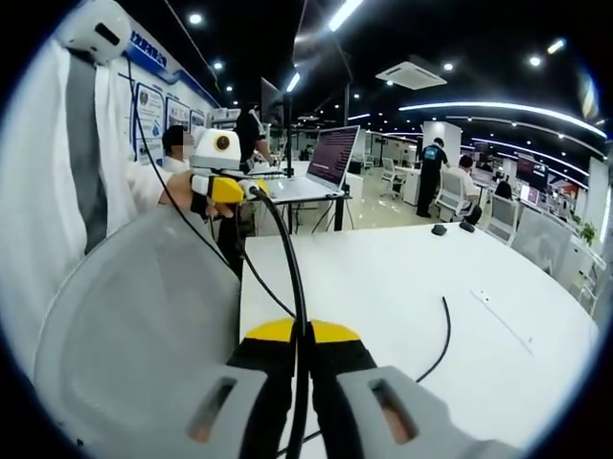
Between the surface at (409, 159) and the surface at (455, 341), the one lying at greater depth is the surface at (409, 159).
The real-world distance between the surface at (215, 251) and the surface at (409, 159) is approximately 618.3 cm.
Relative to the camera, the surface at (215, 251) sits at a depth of 40.4 cm.
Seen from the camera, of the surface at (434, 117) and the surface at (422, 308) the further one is the surface at (434, 117).
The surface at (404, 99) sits 394.7 cm from the camera.
